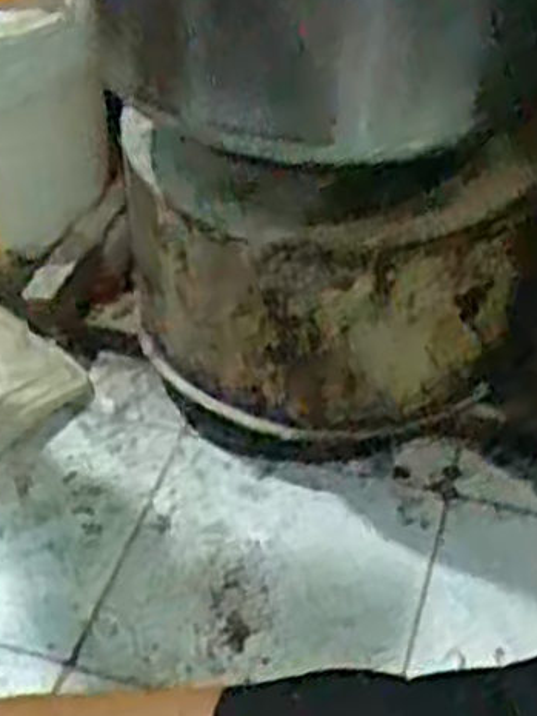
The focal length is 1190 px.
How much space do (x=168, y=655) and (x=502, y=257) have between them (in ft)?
1.737

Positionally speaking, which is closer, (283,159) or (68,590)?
(283,159)

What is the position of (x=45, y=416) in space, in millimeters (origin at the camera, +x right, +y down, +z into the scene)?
(-258, 67, 1403)

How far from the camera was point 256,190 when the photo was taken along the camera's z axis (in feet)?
3.631

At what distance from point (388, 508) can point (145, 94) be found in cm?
53.4

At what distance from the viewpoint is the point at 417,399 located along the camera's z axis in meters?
1.341

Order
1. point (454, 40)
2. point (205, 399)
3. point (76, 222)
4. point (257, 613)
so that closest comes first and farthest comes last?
point (454, 40) < point (257, 613) < point (205, 399) < point (76, 222)

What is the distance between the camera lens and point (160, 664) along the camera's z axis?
1203 mm

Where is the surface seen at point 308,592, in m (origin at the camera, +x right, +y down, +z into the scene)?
(0.042, 0.242, 1.257)

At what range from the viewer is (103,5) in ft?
3.914

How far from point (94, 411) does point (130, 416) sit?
0.042m

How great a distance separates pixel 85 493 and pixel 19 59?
1.646ft

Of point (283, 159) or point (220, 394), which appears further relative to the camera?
point (220, 394)

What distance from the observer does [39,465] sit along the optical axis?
4.531ft

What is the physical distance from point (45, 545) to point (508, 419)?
53.7 cm

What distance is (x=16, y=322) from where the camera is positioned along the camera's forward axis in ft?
4.834

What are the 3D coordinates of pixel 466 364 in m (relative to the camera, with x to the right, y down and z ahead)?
(0.223, 0.007, 1.338)

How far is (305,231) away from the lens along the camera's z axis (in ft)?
3.729

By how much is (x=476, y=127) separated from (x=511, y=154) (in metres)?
0.062

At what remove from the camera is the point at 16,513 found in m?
1.335

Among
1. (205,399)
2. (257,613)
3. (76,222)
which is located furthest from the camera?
(76,222)

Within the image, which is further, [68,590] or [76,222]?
[76,222]

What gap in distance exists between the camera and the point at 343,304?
1.195 metres
